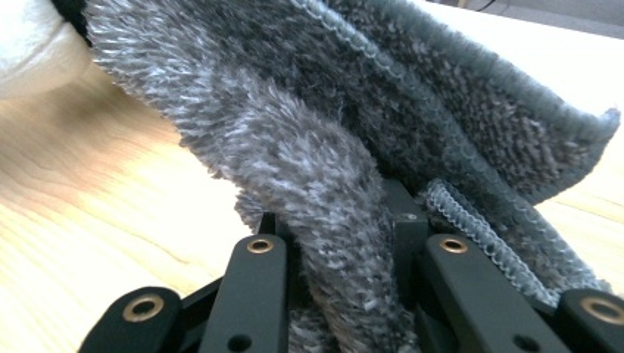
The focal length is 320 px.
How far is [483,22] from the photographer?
0.31m

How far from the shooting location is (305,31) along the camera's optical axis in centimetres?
8.3

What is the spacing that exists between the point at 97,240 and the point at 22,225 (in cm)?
6.6

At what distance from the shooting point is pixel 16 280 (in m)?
0.21

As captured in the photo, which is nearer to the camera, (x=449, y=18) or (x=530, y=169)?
(x=530, y=169)

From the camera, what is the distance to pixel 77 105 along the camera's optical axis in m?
0.30

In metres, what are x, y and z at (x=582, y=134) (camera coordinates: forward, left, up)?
(0.068, -0.058, 0.009)

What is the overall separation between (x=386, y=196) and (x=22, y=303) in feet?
0.81

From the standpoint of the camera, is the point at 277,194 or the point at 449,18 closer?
the point at 277,194

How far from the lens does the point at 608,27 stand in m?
1.21

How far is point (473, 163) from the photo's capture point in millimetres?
83

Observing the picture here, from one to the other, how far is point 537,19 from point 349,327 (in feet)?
5.38

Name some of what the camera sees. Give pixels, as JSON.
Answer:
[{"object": "grey cloth", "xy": [353, 147]}]

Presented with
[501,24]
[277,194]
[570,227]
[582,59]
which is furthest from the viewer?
[501,24]

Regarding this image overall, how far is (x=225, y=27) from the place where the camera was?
0.09 metres

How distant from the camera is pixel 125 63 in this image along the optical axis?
85 millimetres

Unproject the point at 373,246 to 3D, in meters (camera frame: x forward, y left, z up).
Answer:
(0.076, -0.015, -0.017)

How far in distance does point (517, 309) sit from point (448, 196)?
0.122ft
